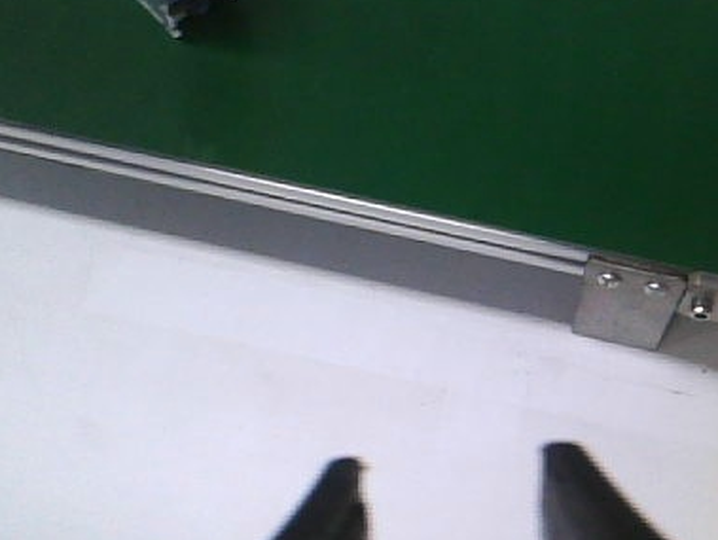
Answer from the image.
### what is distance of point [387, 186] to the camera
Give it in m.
around 0.319 meters

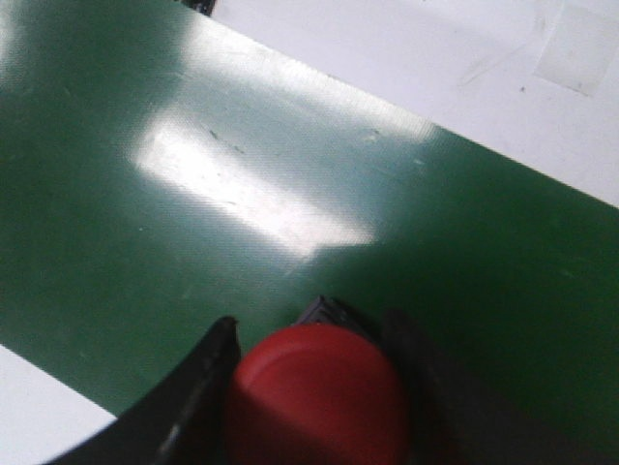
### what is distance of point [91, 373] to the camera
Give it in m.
around 0.175 meters

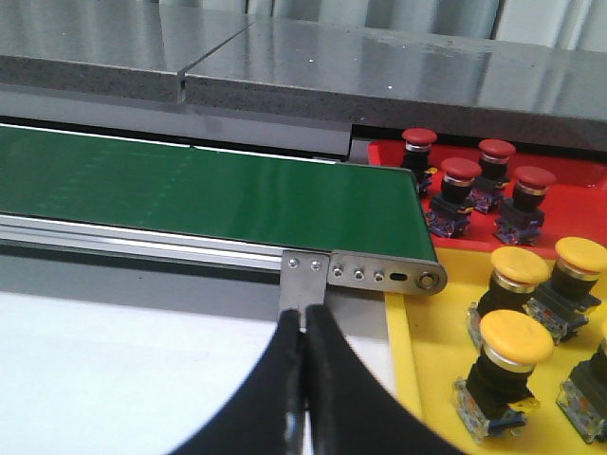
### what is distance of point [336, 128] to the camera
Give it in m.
around 0.617 meters

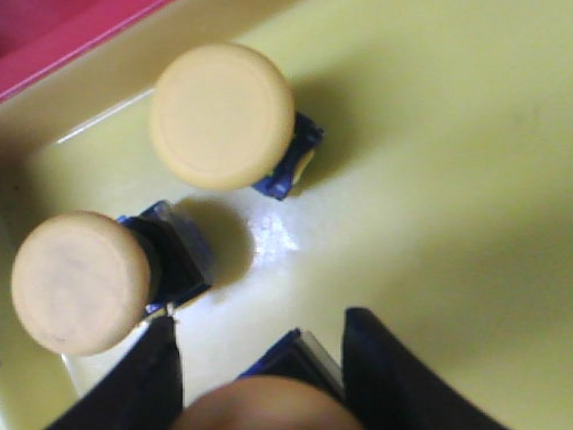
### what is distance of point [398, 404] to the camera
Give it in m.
around 0.081 meters

